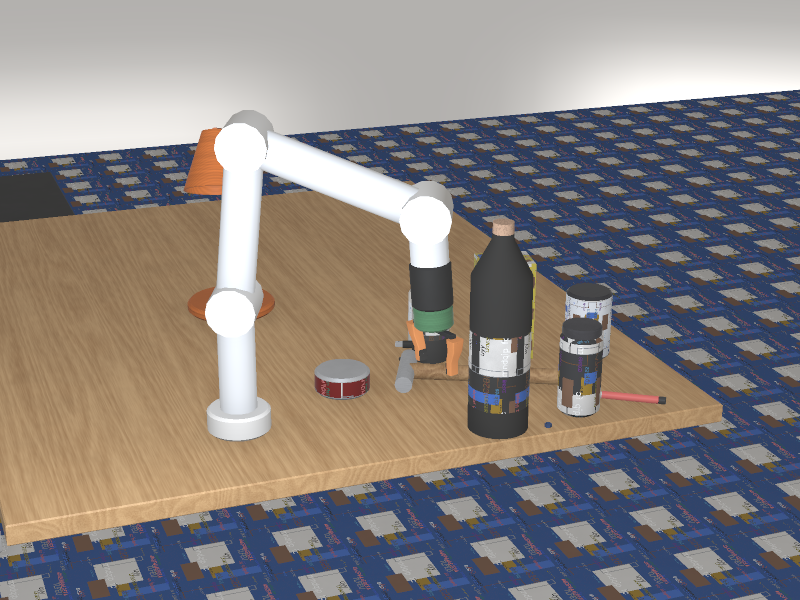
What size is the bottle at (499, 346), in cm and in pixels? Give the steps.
Real size ≈ 31.8 cm
Opposite edges: (496, 438), (504, 218)
Size in pixels = √((504 − 496)² + (438 − 218)²) = 220 px
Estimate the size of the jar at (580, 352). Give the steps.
Real size ≈ 14.5 cm
Opposite edges: (577, 416), (583, 317)
Size in pixels = √((583 − 577)² + (416 − 317)²) = 99 px
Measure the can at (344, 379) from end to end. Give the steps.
Real size ≈ 8.3 cm
Opposite edges: (314, 379), (369, 379)
Size in pixels = 369 − 314 = 55 px
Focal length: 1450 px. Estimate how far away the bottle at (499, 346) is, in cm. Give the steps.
Distance = focal length × real size ÷ size in pixels = 1450 × 31.8 ÷ 220 = 209.6 cm
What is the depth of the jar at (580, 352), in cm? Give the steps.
Distance = focal length × real size ÷ size in pixels = 1450 × 14.5 ÷ 99 = 212.4 cm
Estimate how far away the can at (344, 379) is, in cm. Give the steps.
Distance = focal length × real size ÷ size in pixels = 1450 × 8.3 ÷ 55 = 218.8 cm
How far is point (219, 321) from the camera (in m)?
2.002
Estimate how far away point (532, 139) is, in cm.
671.5
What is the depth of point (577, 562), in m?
3.220
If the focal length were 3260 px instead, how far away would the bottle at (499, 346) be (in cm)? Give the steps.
Distance = focal length × real size ÷ size in pixels = 3260 × 31.8 ÷ 220 = 471.2 cm
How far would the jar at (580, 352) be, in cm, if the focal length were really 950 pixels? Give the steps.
Distance = focal length × real size ÷ size in pixels = 950 × 14.5 ÷ 99 = 139.1 cm
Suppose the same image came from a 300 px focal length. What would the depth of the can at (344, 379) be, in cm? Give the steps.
Distance = focal length × real size ÷ size in pixels = 300 × 8.3 ÷ 55 = 45.3 cm
